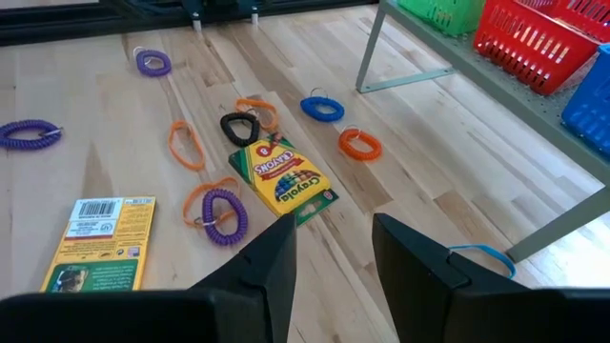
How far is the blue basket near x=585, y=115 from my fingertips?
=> Approximately 0.237 metres.
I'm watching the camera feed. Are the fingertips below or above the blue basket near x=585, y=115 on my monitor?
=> Below.
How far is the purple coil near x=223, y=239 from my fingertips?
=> Approximately 0.206 metres.
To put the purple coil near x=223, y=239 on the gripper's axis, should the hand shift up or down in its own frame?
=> Down.
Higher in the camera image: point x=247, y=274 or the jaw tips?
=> The jaw tips.
